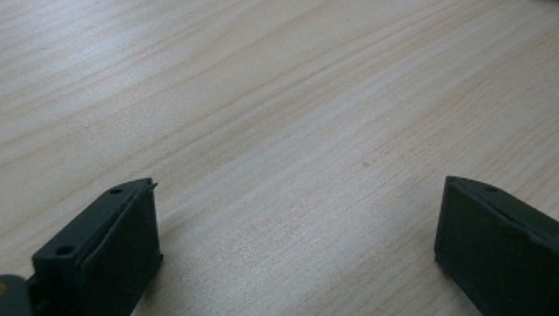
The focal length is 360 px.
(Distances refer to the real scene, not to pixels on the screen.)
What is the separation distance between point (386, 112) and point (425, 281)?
5.9 cm

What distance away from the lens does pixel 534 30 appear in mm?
154

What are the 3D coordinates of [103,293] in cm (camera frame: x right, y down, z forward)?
(-3.2, 2.5, 6.4)

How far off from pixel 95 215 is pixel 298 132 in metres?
0.073

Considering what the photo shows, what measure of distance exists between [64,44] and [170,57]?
4.6 cm

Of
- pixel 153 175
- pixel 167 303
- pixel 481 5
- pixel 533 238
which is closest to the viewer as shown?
pixel 533 238

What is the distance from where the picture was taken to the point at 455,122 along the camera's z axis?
129 millimetres

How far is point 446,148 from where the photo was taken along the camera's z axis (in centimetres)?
12.3

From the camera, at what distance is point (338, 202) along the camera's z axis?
0.112 m

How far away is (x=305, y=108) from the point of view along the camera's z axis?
0.429 feet

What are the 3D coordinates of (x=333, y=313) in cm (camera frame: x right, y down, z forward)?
(1.4, 4.2, 9.5)

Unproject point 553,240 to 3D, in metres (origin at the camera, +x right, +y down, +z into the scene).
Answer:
(0.046, 0.014, 0.062)

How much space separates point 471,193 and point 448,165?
0.043 meters

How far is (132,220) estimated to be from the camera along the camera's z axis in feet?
0.244

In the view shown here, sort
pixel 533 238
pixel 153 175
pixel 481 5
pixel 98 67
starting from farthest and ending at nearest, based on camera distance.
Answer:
pixel 481 5 → pixel 98 67 → pixel 153 175 → pixel 533 238

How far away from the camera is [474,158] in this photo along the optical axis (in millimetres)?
121

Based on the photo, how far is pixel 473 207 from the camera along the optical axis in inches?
3.06

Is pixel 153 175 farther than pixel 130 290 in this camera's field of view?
Yes

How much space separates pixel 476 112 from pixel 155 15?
0.439 ft

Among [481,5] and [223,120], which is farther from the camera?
[481,5]

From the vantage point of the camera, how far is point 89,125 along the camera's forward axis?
0.125 meters

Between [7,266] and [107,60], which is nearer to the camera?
[7,266]

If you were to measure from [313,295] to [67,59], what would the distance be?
5.07 inches
